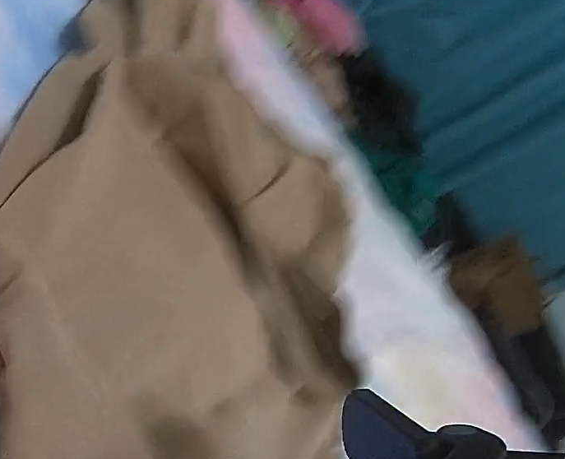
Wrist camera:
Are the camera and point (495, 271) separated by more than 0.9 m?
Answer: yes
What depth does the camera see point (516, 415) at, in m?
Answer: 0.975
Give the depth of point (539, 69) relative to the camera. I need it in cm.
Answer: 177.3
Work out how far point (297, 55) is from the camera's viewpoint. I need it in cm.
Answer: 135.7
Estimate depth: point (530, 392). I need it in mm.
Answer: 1453
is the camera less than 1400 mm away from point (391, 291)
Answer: yes
